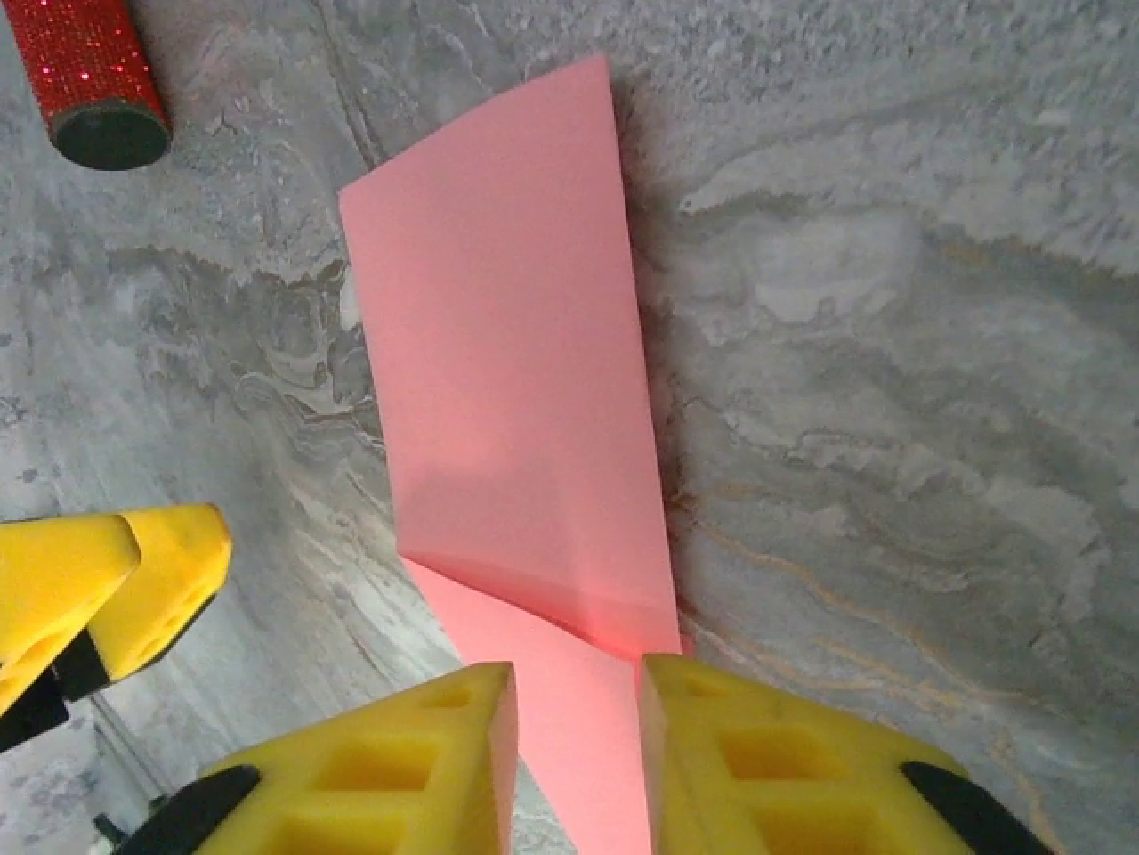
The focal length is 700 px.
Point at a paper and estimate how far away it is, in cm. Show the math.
Location: (488, 236)
Endpoints: (471, 112), (560, 818)
Apparent size = √((560 − 471)² + (818 − 112)²) = 712 px
True size ≈ 16.1 cm
Depth = focal length × true size ÷ apparent size = 700 × 16.1 ÷ 712 = 15.8 cm
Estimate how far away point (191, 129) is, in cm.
25.4
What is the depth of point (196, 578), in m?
0.220
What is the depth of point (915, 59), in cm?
8.8
